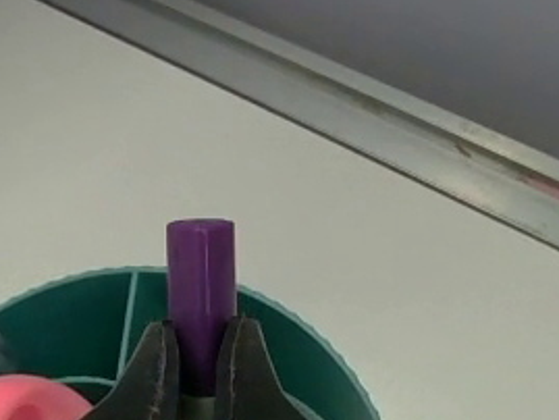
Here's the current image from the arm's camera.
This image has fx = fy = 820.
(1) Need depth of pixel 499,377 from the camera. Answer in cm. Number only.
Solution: 30.0
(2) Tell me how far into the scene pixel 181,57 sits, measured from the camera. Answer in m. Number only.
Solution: 0.436
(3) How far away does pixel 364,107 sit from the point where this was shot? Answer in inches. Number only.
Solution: 15.9
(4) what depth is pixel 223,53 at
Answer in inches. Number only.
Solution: 17.2
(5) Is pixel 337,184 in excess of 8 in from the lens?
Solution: Yep
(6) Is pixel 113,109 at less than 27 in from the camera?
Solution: Yep
